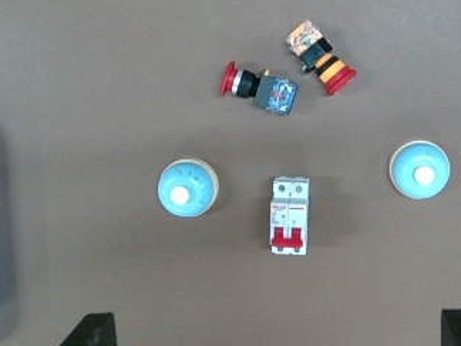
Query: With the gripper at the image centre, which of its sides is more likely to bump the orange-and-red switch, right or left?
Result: Right
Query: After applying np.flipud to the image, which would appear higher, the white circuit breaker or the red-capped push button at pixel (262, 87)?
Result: The white circuit breaker
